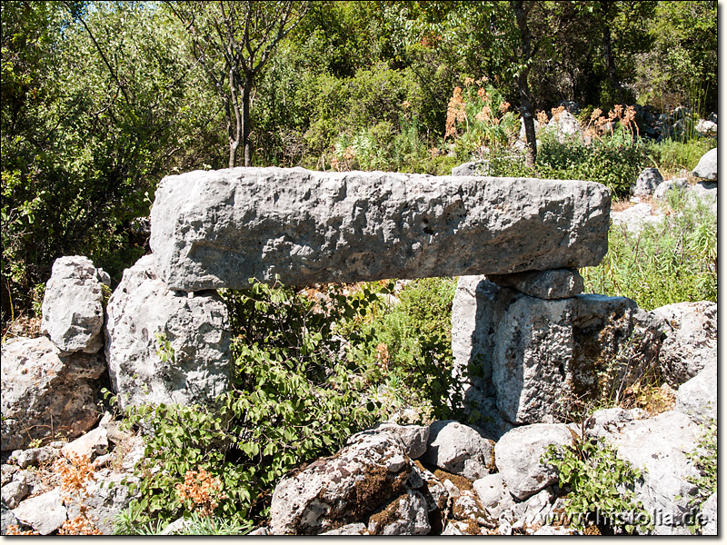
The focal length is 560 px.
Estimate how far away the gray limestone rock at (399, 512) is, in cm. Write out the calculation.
Edges: (367, 524), (430, 524)
Actual size ≈ 38.8 cm
Apparent size = 430 - 367 = 63 px
Distance from the camera = focal length * actual size / apparent size = 560 * 38.8 / 63 = 344.9 cm
